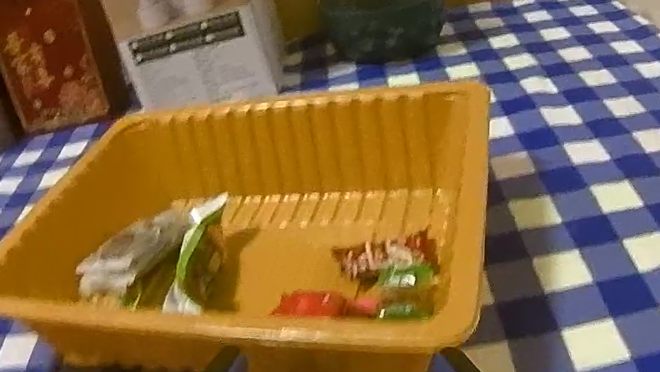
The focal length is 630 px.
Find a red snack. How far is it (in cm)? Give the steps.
Location: (362, 261)
Edge pixels: (340, 268), (435, 248)
Apparent span = √((435 − 340)² + (268 − 248)²) = 97 px
Real span ≈ 5.4 cm
Distance from the camera = focal length × real span ÷ apparent span = 630 × 5.4 ÷ 97 = 35.1 cm
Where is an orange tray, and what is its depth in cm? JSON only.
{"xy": [315, 170], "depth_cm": 41.9}
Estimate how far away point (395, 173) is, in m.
0.404
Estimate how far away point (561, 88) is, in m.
0.489
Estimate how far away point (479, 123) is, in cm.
33.3
